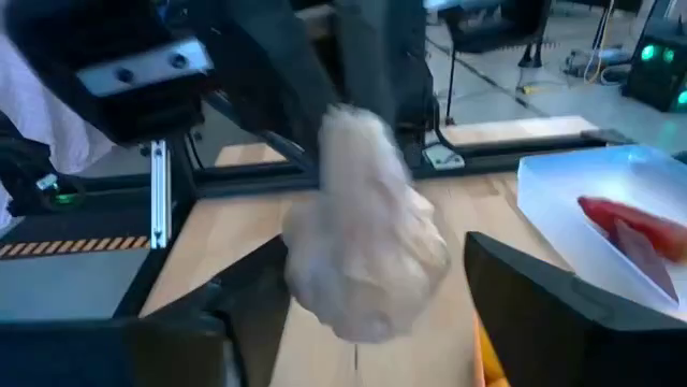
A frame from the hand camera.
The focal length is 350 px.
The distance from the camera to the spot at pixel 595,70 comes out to 325 centimetres.
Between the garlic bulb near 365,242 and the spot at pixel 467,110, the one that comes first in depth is the garlic bulb near 365,242.
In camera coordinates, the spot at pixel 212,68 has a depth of 13 centimetres.
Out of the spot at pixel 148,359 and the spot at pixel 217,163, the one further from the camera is the spot at pixel 217,163.
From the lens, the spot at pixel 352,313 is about 9 centimetres away.
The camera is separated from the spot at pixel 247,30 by 10 centimetres.
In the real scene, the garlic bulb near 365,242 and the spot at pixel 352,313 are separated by 2 centimetres, point to point.
